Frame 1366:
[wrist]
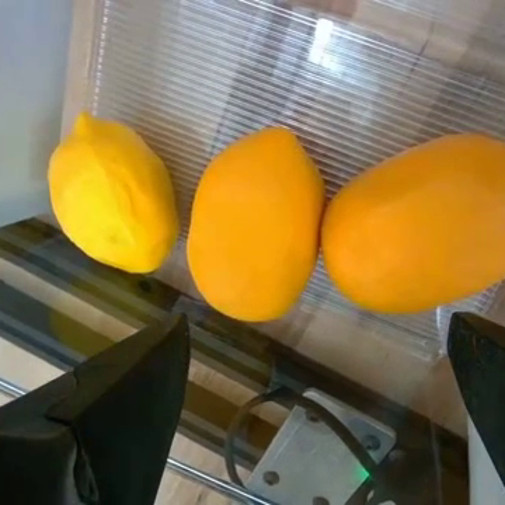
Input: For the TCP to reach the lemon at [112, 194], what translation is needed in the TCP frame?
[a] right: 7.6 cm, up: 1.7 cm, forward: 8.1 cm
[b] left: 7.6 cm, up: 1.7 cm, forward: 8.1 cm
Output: [b]
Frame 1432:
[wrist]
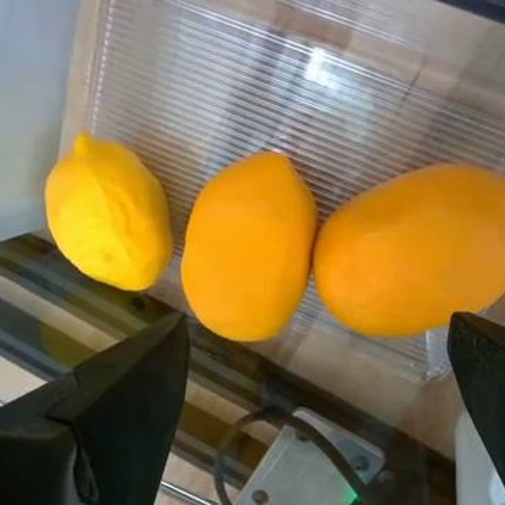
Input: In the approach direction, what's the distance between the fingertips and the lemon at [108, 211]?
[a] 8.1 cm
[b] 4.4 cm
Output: [a]
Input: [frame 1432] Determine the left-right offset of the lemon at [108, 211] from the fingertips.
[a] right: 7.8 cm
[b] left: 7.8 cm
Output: [b]
